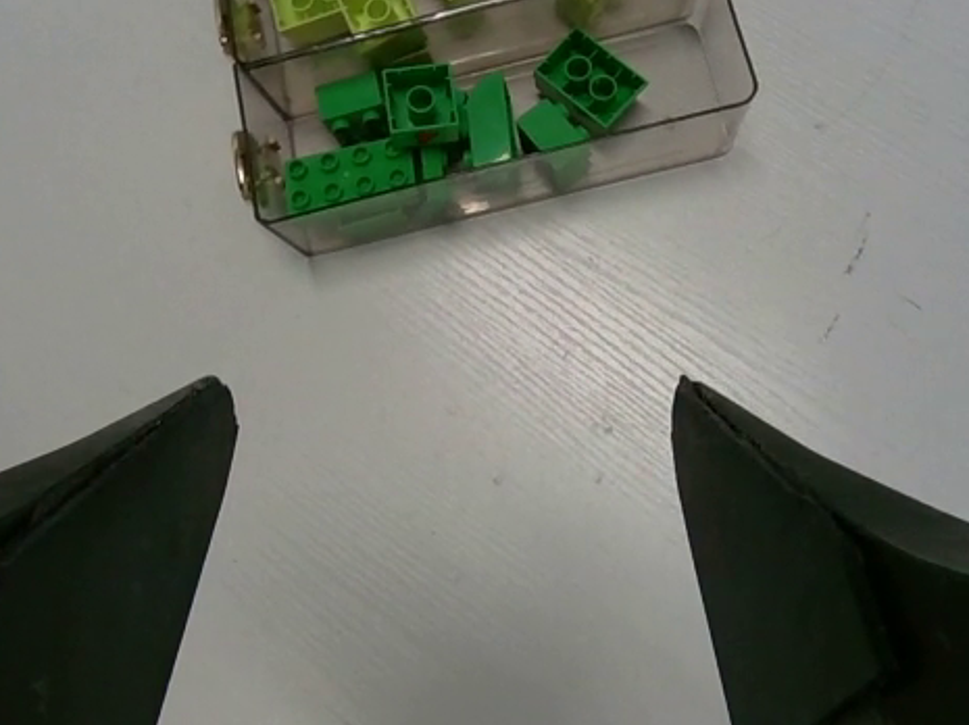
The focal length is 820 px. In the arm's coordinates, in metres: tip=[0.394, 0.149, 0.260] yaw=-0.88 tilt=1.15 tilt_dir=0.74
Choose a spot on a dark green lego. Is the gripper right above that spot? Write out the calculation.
Dark green lego: pixel (492, 134)
Where the gripper would land: (535, 478)
Offset right in the picture ≈ -0.016 m
Offset up in the picture ≈ 0.157 m
Picture right, in the arm's axes = (cos(yaw), sin(yaw)) = (cos(-0.88), sin(-0.88)) = (0.637, -0.771)
Picture up, in the arm's axes = (-sin(yaw), cos(yaw)) = (0.771, 0.637)
Move = offset right × picture right + offset up × picture up = -0.016 × (0.637, -0.771) + 0.157 × (0.771, 0.637) = (0.111, 0.112) m
New position = tip + move = (0.394, 0.149) + (0.111, 0.112) = (0.505, 0.261) m
Distance to move = √(0.111² + 0.112²) = 0.158 m
Lined up (within 0.02 m)? 0.158 ≥ 0.02, so no
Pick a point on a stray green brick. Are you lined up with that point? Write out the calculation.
Stray green brick: pixel (353, 113)
Where the gripper would land: (535, 478)
Offset right in the picture ≈ -0.085 m
Offset up in the picture ≈ 0.173 m
Picture right, in the arm's axes = (cos(yaw), sin(yaw)) = (cos(-0.88), sin(-0.88)) = (0.637, -0.771)
Picture up, in the arm's axes = (-sin(yaw), cos(yaw)) = (0.771, 0.637)
Move = offset right × picture right + offset up × picture up = -0.085 × (0.637, -0.771) + 0.173 × (0.771, 0.637) = (0.079, 0.176) m
New position = tip + move = (0.394, 0.149) + (0.079, 0.176) = (0.473, 0.325) m
Distance to move = √(0.079² + 0.176²) = 0.193 m
Lined up (within 0.02 m)? 0.193 ≥ 0.02, so no
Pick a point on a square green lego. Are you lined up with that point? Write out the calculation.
Square green lego: pixel (424, 96)
Where the gripper would land: (535, 478)
Offset right in the picture ≈ -0.047 m
Offset up in the picture ≈ 0.172 m
Picture right, in the arm's axes = (cos(yaw), sin(yaw)) = (cos(-0.88), sin(-0.88)) = (0.637, -0.771)
Picture up, in the arm's axes = (-sin(yaw), cos(yaw)) = (0.771, 0.637)
Move = offset right × picture right + offset up × picture up = -0.047 × (0.637, -0.771) + 0.172 × (0.771, 0.637) = (0.103, 0.146) m
New position = tip + move = (0.394, 0.149) + (0.103, 0.146) = (0.497, 0.295) m
Distance to move = √(0.103² + 0.146²) = 0.179 m
Lined up (within 0.02 m)? 0.179 ≥ 0.02, so no
